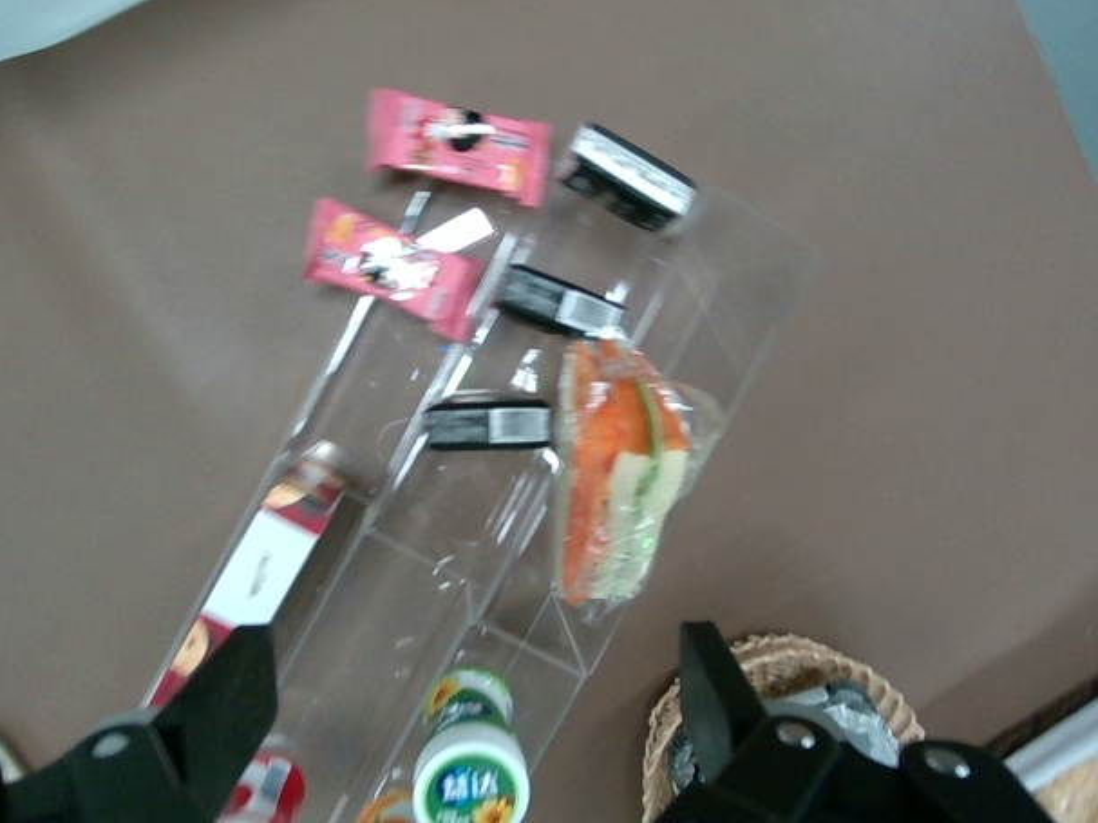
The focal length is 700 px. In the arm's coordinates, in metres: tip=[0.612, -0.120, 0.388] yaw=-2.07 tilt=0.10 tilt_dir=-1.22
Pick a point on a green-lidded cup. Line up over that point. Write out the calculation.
Green-lidded cup: at (469, 793)
Going straight down, the gripper lands at: (484, 433)
Error right in the image ≈ -0.010 m
Error up in the image ≈ -0.146 m
Image right, in the arm's axes = (cos(yaw), sin(yaw)) = (cos(-2.07), sin(-2.07)) = (-0.479, -0.878)
Image up, in the arm's axes = (-sin(yaw), cos(yaw)) = (0.878, -0.479)
Move = error right * image right + error up * image up = -0.010 * (-0.479, -0.878) + (-0.146) * (0.878, -0.479) = (-0.123, 0.079) m
New position = tip + move = (0.612, -0.120) + (-0.123, 0.079) = (0.489, -0.041) m
Length of the move = sqrt((-0.123)^2 + 0.079^2) = 0.146 m
Lined up before moving (within 0.02 m)? 0.146 >= 0.02, so no
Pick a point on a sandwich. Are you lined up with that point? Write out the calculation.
Sandwich: at (619, 471)
Going straight down, the gripper lands at: (484, 433)
Error right in the image ≈ 0.061 m
Error up in the image ≈ 0.007 m (measured parallel to the ground, though from here the point appears below the landing spot)
Image right, in the arm's axes = (cos(yaw), sin(yaw)) = (cos(-2.07), sin(-2.07)) = (-0.479, -0.878)
Image up, in the arm's axes = (-sin(yaw), cos(yaw)) = (0.878, -0.479)
Move = error right * image right + error up * image up = 0.061 * (-0.479, -0.878) + 0.007 * (0.878, -0.479) = (-0.023, -0.057) m
New position = tip + move = (0.612, -0.120) + (-0.023, -0.057) = (0.589, -0.177) m
Length of the move = sqrt((-0.023)^2 + (-0.057)^2) = 0.061 m
Lined up (within 0.02 m)? 0.061 >= 0.02, so no
